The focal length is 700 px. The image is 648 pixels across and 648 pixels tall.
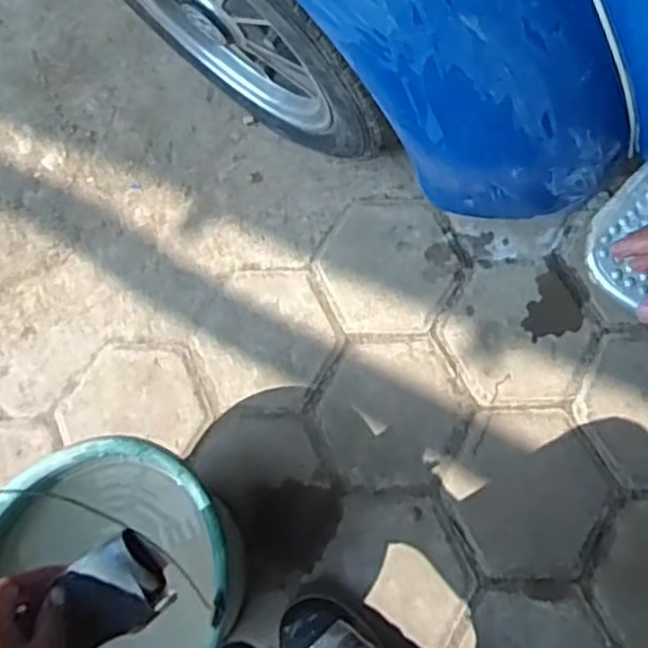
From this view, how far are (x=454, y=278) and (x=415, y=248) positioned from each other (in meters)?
0.071

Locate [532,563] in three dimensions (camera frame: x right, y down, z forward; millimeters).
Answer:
(263, 287, 899)

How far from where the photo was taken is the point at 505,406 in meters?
0.945

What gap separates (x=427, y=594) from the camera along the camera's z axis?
0.922 metres

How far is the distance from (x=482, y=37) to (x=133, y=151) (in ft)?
2.575

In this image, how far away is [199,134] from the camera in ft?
3.895

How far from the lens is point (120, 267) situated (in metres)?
1.138

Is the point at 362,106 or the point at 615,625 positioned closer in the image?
the point at 362,106

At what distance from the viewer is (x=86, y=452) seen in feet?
2.765

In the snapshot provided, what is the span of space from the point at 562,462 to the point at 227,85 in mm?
755

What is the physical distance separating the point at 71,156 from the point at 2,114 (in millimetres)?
149

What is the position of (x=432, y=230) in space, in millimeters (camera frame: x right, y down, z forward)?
(161, -138, 1006)

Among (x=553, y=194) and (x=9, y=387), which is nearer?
(x=553, y=194)

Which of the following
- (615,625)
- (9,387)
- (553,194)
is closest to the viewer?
(553,194)

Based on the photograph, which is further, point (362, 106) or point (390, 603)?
point (390, 603)

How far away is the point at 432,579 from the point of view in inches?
36.41

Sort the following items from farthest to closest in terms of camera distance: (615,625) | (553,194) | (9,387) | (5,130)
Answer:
(5,130), (9,387), (615,625), (553,194)

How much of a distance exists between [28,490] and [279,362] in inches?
13.15

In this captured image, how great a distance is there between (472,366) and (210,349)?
1.230 ft

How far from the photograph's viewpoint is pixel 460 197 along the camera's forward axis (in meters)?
0.804

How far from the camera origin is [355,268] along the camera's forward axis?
3.377 feet

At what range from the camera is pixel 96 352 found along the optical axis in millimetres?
1100

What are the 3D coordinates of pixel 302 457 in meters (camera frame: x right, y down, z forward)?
(-0.020, 0.168, 0.994)
